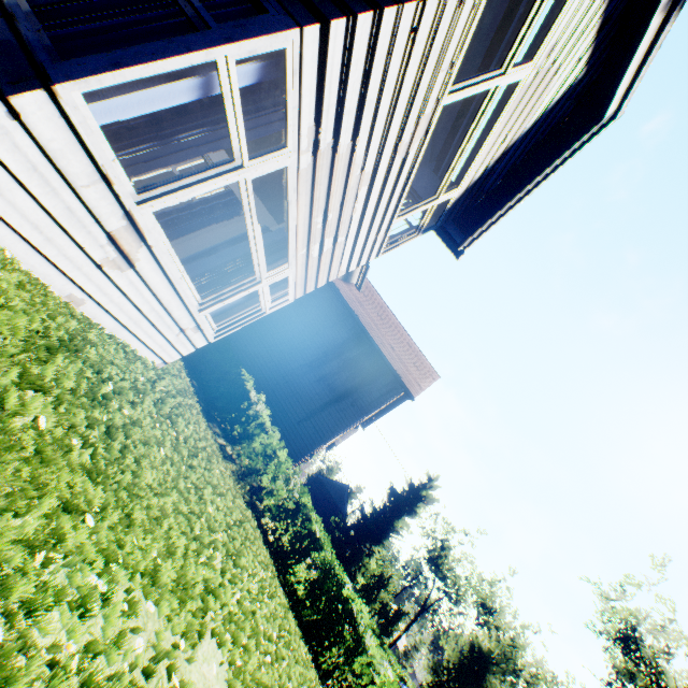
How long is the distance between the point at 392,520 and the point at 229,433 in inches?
1126

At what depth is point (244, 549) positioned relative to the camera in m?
5.71

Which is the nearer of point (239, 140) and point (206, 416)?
point (239, 140)

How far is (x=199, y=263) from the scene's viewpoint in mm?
5918

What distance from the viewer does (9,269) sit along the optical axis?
2459mm

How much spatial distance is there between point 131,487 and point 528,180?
7.97 meters

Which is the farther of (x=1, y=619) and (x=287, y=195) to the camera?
(x=287, y=195)

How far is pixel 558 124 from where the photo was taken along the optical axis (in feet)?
21.0

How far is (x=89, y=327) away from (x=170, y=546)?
2275mm

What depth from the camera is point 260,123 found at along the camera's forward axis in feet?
10.9

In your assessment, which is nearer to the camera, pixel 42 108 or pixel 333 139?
pixel 42 108

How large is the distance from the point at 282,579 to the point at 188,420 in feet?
17.5

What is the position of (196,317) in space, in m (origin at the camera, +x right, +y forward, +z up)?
(-2.08, 4.85, 0.37)

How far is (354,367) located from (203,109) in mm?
12854

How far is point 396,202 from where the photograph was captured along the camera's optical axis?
5.36m

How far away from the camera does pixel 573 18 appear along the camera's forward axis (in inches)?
160

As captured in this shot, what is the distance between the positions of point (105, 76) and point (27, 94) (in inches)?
16.4

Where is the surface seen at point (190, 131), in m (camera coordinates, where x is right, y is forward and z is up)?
(-1.33, 2.99, 1.85)

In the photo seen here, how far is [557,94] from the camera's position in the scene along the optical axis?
17.7 feet

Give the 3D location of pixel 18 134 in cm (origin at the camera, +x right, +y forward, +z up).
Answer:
(-192, 203, 123)

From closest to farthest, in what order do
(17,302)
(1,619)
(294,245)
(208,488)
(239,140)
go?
(1,619), (17,302), (239,140), (294,245), (208,488)

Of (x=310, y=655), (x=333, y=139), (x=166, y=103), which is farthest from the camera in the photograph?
(x=310, y=655)

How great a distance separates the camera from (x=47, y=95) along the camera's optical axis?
6.42 feet
